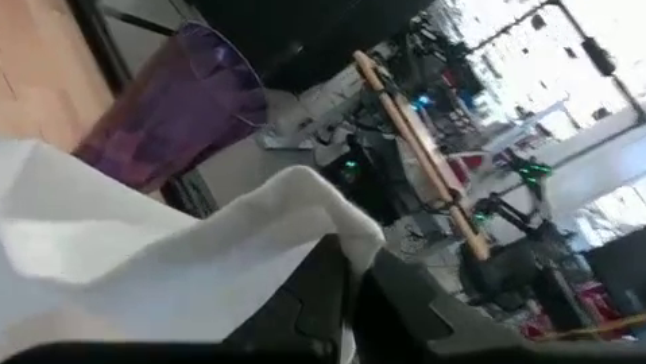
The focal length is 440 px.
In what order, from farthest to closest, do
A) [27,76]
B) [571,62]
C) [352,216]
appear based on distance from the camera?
[571,62] → [27,76] → [352,216]

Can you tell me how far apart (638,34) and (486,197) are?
131.3 cm

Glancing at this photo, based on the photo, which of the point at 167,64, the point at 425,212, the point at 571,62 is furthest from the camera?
the point at 571,62

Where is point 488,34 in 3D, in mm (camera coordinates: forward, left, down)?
(2970, -1113, -996)

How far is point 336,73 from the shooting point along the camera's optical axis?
11.766 ft

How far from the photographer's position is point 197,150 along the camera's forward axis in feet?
0.996

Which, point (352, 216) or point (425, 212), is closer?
point (352, 216)

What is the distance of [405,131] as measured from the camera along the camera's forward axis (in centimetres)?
223.2

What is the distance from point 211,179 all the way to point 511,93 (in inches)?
81.22

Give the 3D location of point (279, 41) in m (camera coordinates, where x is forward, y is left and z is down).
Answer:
(2.700, 0.272, -0.881)

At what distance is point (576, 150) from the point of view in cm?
275.4

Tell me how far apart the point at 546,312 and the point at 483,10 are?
1966mm

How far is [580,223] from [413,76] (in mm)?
1400

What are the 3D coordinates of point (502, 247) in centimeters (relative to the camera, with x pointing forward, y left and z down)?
(276.1, -110.4, 40.3)

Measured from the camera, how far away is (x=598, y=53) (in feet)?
8.685

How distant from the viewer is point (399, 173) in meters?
2.517

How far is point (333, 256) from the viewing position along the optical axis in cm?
9.0

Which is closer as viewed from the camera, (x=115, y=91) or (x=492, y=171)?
(x=115, y=91)

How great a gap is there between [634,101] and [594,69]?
0.965 ft

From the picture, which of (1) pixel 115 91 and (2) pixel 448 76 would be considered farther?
(2) pixel 448 76

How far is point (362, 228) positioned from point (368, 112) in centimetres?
252.2

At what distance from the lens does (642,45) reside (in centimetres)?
268.2

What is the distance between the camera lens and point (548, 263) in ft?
8.635
